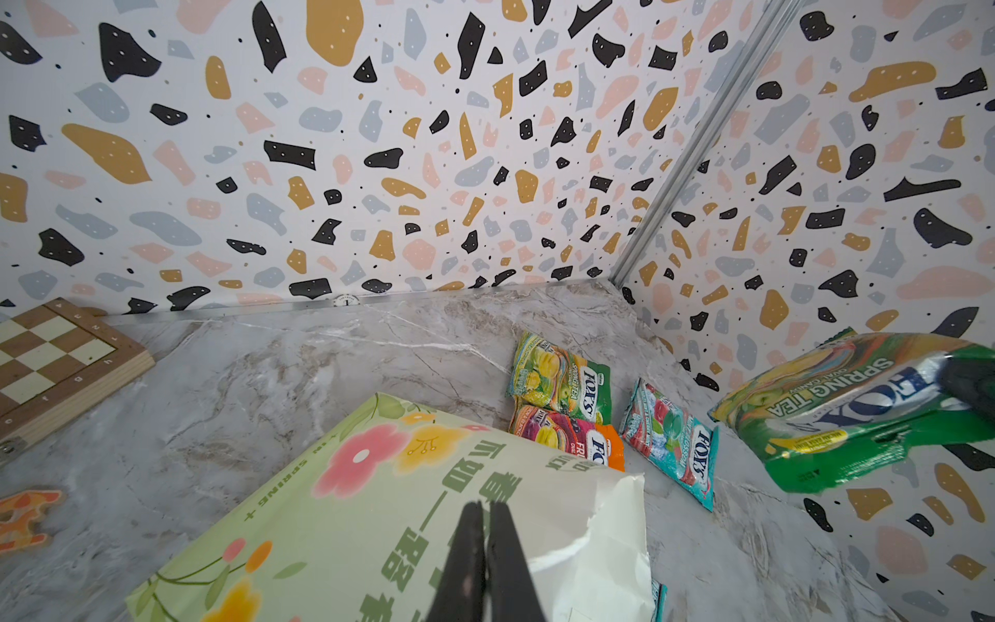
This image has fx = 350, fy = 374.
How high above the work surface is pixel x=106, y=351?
2.9 cm.
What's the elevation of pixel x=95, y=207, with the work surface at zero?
12.7 cm.
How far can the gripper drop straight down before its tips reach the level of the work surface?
30.5 cm.
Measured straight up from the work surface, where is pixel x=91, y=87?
23.7 cm.
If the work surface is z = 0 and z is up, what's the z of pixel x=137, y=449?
0.0 cm.
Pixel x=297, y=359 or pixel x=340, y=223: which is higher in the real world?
Pixel x=340, y=223.
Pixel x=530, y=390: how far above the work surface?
2.7 cm.
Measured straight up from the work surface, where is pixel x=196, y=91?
24.6 cm.
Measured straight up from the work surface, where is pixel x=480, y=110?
27.1 cm.
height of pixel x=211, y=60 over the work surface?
27.3 cm.
